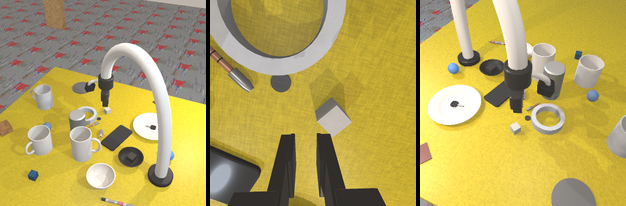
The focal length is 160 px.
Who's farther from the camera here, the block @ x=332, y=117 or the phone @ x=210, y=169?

the phone

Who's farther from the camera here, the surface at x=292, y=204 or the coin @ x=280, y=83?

the surface at x=292, y=204

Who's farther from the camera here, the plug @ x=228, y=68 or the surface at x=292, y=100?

the surface at x=292, y=100

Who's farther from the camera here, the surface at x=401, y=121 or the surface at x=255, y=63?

the surface at x=401, y=121

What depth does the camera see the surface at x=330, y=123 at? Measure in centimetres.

14.5 cm

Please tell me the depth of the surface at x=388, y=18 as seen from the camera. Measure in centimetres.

13.9 cm

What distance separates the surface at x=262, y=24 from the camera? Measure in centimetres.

13.3 cm

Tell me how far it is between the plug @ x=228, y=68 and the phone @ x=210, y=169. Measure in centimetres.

11.8 cm

